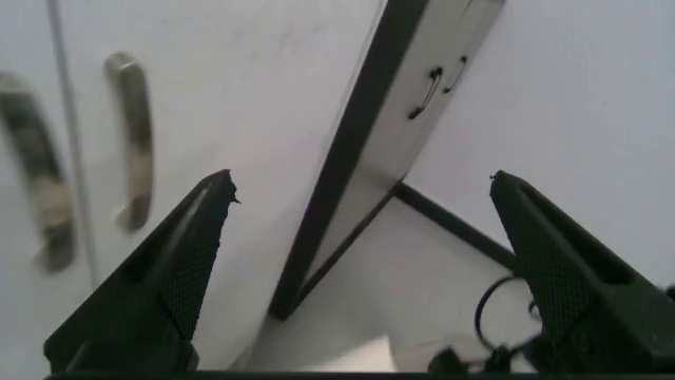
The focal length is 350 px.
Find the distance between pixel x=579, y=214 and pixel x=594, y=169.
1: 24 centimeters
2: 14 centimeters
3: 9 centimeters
2: 14 centimeters
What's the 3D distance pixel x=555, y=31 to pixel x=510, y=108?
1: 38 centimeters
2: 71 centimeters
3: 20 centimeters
3: 20 centimeters
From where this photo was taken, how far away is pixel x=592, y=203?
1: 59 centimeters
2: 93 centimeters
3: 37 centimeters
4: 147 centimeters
2: 93 centimeters
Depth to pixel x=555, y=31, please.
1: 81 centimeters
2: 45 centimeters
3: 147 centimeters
1: 81 centimeters
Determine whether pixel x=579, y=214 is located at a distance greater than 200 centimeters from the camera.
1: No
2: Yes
1: No
